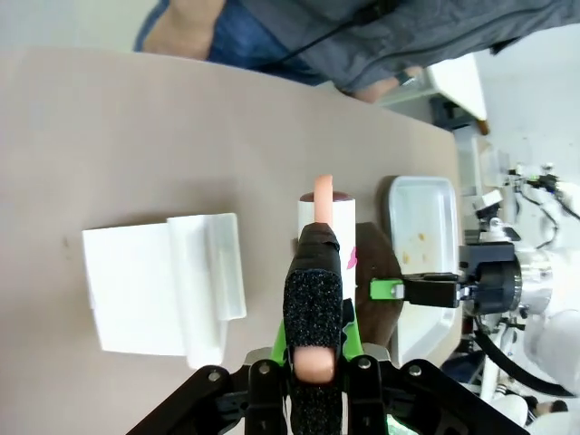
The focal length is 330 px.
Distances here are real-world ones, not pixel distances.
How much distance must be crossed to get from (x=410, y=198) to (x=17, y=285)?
23.83 inches

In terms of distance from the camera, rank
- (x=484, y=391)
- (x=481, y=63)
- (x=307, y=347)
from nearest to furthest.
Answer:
(x=307, y=347) < (x=484, y=391) < (x=481, y=63)

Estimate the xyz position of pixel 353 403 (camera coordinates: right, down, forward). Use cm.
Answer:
(1.8, 5.0, 8.0)

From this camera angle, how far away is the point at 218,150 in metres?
0.324

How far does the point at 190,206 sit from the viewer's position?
30.2cm

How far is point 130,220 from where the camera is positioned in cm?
26.2

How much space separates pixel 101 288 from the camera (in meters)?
0.230

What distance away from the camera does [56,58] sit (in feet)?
0.680

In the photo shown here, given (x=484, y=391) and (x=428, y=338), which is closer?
(x=428, y=338)

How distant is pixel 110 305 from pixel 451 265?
73.3 centimetres

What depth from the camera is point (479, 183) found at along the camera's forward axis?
154.2cm

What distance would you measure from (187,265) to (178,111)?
164mm

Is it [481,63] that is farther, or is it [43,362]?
[481,63]

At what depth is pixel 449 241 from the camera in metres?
0.719

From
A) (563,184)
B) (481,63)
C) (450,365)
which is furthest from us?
(481,63)

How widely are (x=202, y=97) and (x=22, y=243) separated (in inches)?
8.60

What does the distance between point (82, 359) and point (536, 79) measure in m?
3.838

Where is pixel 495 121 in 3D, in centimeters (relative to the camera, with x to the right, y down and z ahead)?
(217.7, -106.5, 291.2)

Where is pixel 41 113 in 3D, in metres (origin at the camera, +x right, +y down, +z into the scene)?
(-0.203, -0.088, 0.203)

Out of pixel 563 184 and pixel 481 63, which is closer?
pixel 563 184

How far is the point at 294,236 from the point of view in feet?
1.288

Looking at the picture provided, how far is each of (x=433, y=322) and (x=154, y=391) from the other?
622 millimetres

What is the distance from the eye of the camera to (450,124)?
2.899 metres
